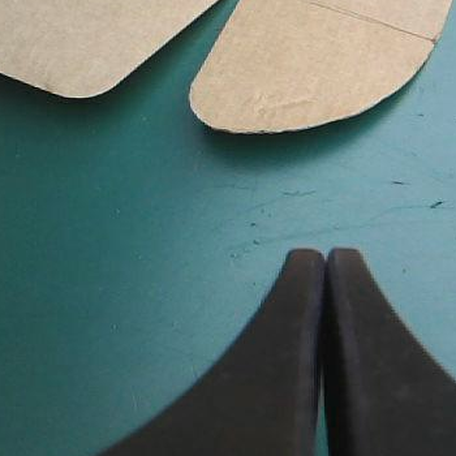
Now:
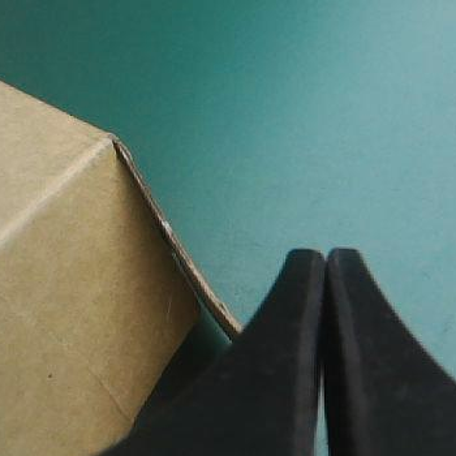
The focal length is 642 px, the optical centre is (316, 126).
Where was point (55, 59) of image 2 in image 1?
out of view
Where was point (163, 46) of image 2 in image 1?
out of view
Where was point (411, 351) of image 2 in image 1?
on the gripper
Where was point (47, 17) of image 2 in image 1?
out of view
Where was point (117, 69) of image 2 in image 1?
out of view
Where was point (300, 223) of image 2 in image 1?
out of view
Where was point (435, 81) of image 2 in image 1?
out of view
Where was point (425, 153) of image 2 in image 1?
out of view
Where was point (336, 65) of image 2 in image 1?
out of view
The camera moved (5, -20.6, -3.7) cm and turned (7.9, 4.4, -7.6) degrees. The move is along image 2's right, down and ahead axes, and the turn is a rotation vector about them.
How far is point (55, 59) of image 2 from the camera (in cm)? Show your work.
In image 1: out of view, so can't triangulate
Depth by eye ≈ 46.6 cm
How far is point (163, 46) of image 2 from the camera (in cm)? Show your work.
In image 1: out of view, so can't triangulate
Depth by eye ≈ 48.2 cm
